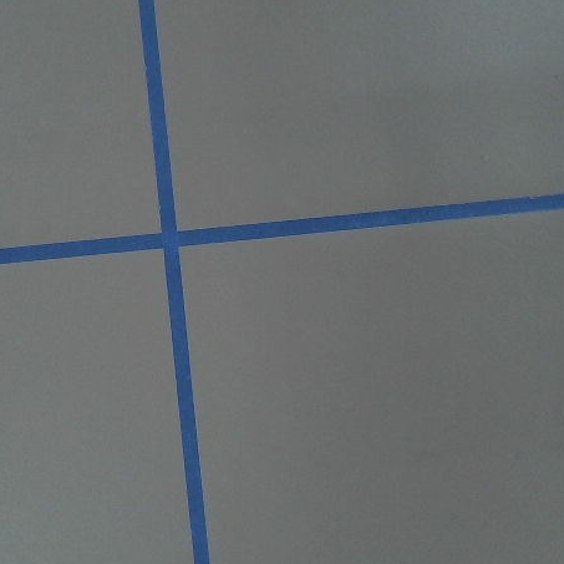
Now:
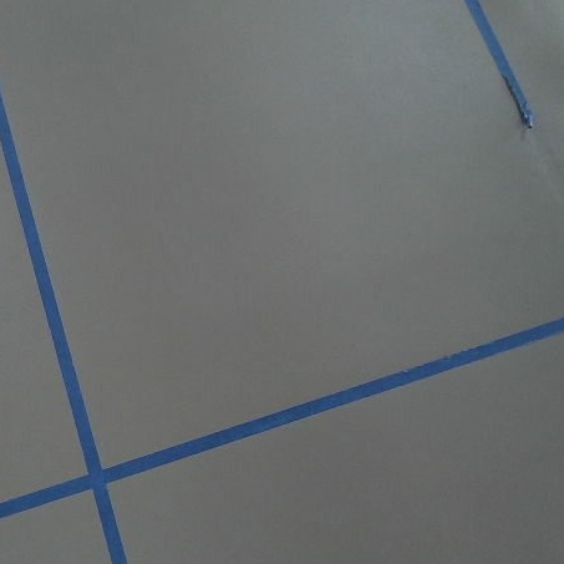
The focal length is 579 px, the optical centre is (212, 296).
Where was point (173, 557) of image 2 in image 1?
[236, 335]
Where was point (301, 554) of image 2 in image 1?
[371, 361]
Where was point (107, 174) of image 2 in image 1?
out of view
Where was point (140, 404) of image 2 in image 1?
[231, 170]
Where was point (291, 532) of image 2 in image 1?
[366, 337]
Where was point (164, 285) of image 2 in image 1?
[285, 43]
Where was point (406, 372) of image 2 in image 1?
[532, 199]
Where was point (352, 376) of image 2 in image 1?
[472, 190]
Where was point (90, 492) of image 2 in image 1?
[160, 251]
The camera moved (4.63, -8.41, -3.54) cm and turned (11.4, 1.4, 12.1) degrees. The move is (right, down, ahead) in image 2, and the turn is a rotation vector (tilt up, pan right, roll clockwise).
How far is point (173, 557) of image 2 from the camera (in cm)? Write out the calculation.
Same point in image 1: (236, 335)
Lens distortion: small
Corrected for the turn = (236, 335) rotated by (-11.4, -1.4, -12.1) degrees = (243, 448)
Disparity in y = 448 - 557 = -109 px
Pixels from centre = 448 - 296 = 152 px
Depth = (focal length × move down - pixels from centre × move ahead) / disparity = (579 × (-8.41) - 152 × (-3.54)) / (-109) = (-4869.39 - (-538.08)) / (-109) = -4331.31 / (-109) = 39.7 cm
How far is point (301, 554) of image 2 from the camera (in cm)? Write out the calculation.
Same point in image 1: (371, 361)
Lens distortion: small
Corrected for the turn = (371, 361) rotated by (-11.4, -1.4, -12.1) degrees = (384, 445)
Disparity in y = 445 - 554 = -109 px
Pixels from centre = 445 - 296 = 149 px
Depth = (focal length × move down - pixels from centre × move ahead) / disparity = (579 × (-8.41) - 149 × (-3.54)) / (-109) = (-4869.39 - (-527.46)) / (-109) = -4341.93 / (-109) = 39.8 cm
